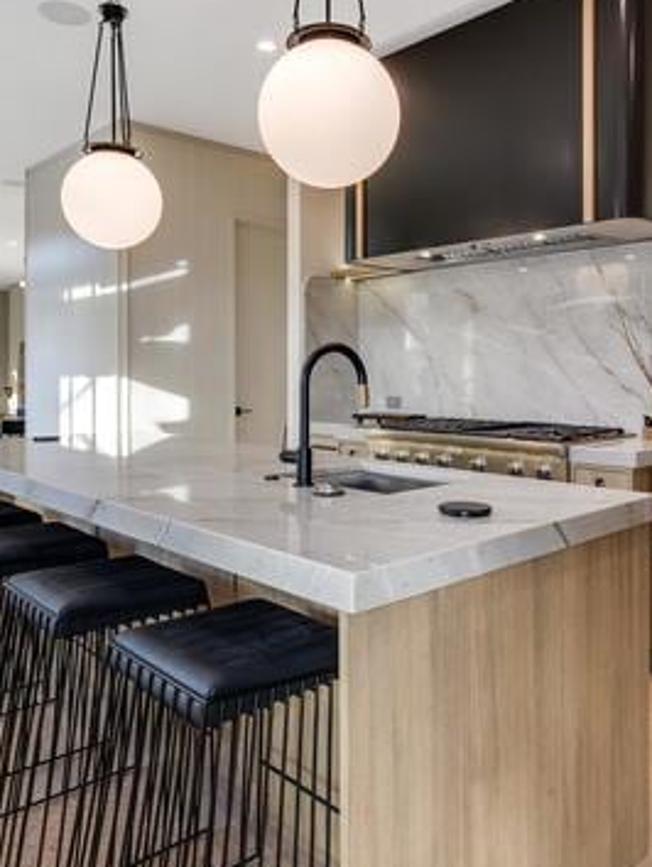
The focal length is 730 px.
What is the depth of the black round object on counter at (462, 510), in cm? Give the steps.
Opposite edges: (438, 508), (492, 510)
Physical span ≈ 10.8 cm
Span in pixels = sqrt((492 - 438)^2 + (510 - 508)^2) = 54 px
Distance = focal length * physical span / span in pixels = 730 * 10.8 / 54 = 146.0 cm
